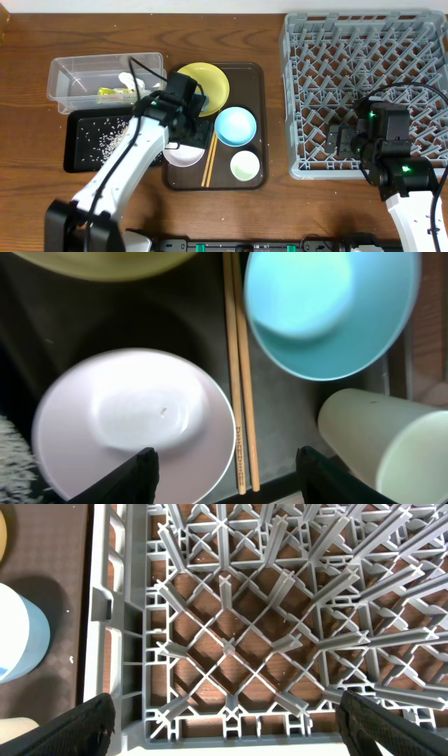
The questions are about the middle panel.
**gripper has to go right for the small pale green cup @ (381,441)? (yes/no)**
yes

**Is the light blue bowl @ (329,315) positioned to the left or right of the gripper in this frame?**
right

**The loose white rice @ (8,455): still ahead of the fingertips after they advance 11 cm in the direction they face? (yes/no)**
no

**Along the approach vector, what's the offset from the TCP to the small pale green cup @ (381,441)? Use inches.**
~1.6 in

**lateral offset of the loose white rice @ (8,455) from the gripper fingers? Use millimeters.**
left by 166 mm

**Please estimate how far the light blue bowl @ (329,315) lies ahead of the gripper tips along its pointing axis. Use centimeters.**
~12.8 cm

